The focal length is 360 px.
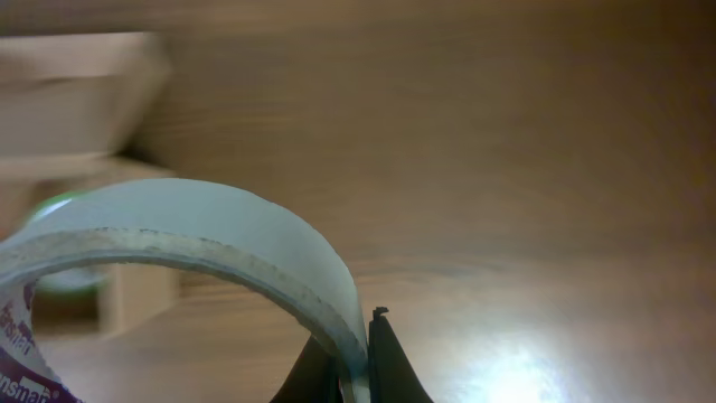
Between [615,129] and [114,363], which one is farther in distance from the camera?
[615,129]

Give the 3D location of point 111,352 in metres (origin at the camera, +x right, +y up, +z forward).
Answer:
(-0.246, -0.153, 0.363)

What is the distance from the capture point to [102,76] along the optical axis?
0.36m

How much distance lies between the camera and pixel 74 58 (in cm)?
34.9

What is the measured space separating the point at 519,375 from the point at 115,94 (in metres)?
0.49

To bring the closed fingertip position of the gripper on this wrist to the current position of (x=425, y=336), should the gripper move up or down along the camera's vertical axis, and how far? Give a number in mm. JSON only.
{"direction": "down", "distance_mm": 105}

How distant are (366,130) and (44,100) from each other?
30.2cm

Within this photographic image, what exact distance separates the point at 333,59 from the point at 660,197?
38.1 centimetres

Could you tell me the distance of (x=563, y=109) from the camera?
38.8 cm

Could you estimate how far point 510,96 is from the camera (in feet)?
1.27

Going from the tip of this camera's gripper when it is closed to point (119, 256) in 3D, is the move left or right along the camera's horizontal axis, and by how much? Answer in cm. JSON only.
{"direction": "left", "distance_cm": 4.0}

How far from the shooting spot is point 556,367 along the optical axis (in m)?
0.38

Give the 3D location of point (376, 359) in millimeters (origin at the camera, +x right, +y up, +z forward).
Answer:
(4, -31, 70)

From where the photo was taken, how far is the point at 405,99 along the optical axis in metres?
0.38

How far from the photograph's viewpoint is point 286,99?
1.242 feet

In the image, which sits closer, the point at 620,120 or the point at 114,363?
the point at 114,363

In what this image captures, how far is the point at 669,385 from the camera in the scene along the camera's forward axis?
1.247 feet

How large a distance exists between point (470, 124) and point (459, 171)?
5.2cm

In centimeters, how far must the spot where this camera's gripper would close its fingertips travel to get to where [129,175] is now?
27.3

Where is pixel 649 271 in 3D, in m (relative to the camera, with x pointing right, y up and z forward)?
(0.315, -0.076, 0.384)

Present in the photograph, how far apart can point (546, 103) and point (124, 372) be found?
0.52m

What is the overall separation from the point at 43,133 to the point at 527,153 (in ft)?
1.46

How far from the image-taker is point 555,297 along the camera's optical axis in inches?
14.95

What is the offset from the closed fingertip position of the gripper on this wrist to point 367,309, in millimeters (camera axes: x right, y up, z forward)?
(13, -77, 278)
